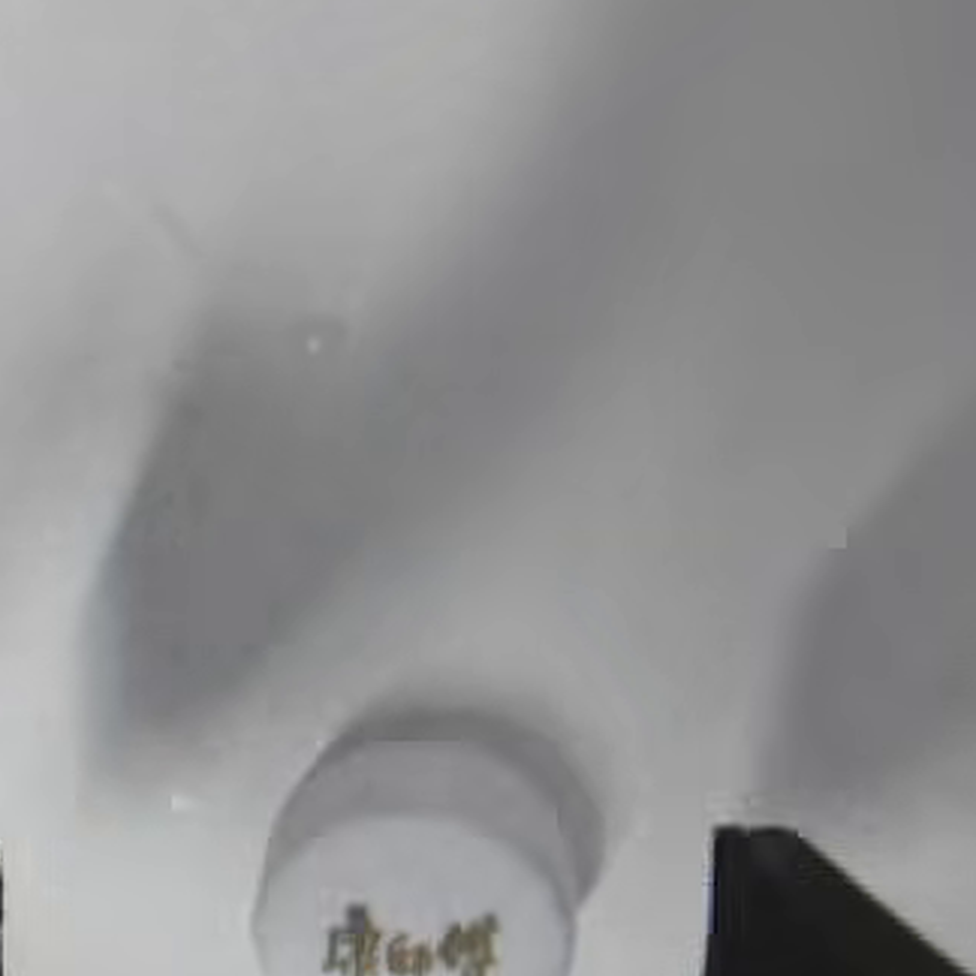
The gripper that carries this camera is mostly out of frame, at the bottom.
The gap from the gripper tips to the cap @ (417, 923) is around 1 centimeter.
